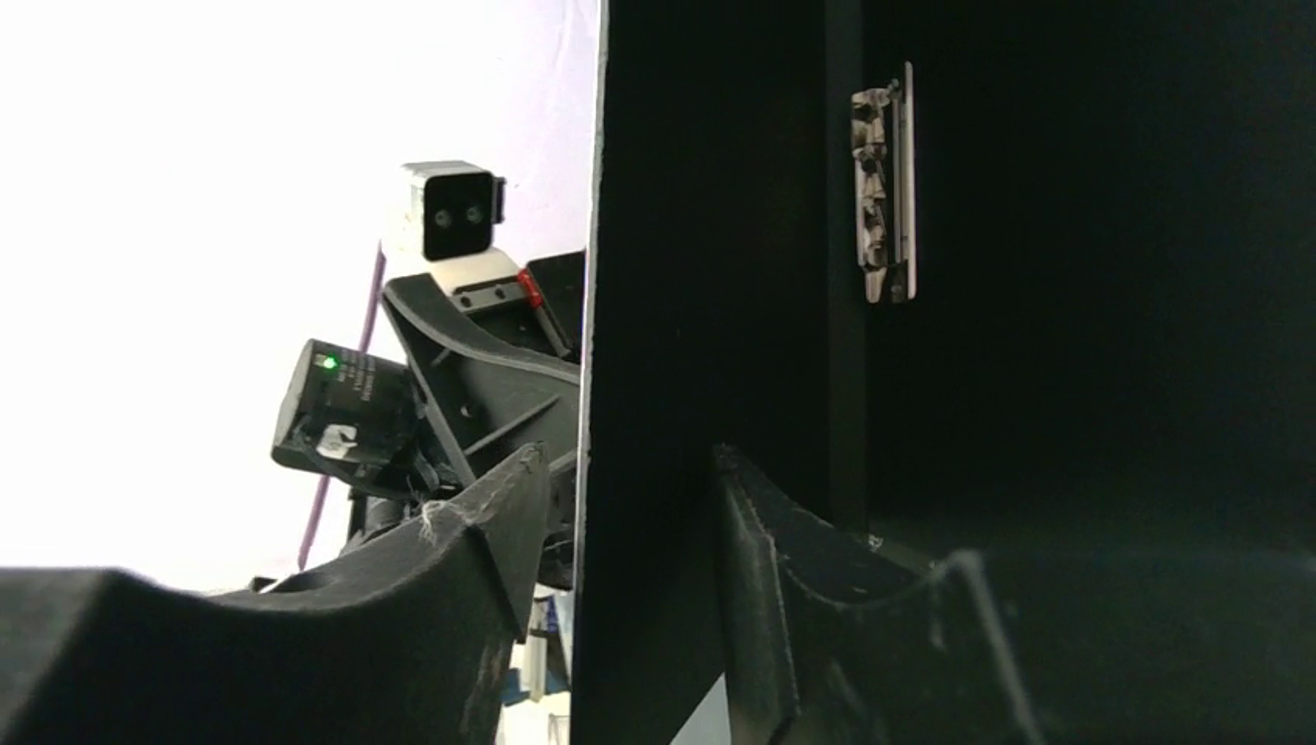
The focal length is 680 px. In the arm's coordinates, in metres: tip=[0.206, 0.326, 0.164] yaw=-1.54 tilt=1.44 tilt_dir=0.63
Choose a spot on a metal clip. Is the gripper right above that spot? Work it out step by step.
Metal clip: pixel (879, 104)
Spot straight below the gripper: (1115, 451)
Gap right in the image ≈ -0.082 m
Gap up in the image ≈ 0.138 m
Image right, in the arm's axes = (cos(yaw), sin(yaw)) = (cos(-1.54), sin(-1.54)) = (0.031, -1.000)
Image up, in the arm's axes = (-sin(yaw), cos(yaw)) = (1.000, 0.031)
Move = gap right * image right + gap up * image up = -0.082 * (0.031, -1.000) + 0.138 * (1.000, 0.031) = (0.135, 0.086) m
Target = tip + move = (0.206, 0.326) + (0.135, 0.086) = (0.341, 0.412) m
Length of the move = sqrt(0.135^2 + 0.086^2) = 0.160 m
Lined up (within 0.02 m)? 0.160 >= 0.02, so no
